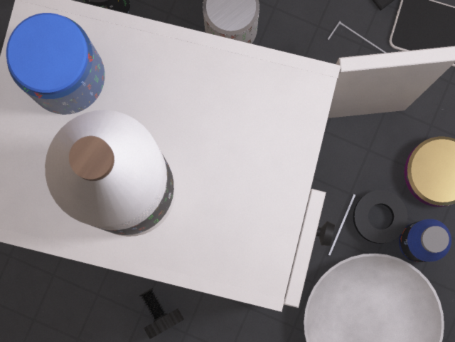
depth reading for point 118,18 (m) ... 1.13
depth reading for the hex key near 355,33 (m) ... 1.48
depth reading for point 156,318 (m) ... 1.42
